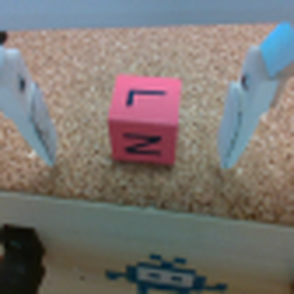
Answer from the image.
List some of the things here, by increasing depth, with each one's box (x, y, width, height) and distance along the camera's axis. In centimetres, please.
1. pink letter cube: [108, 74, 74, 90]; 18.7 cm
2. black plastic part: [0, 224, 46, 70]; 23.5 cm

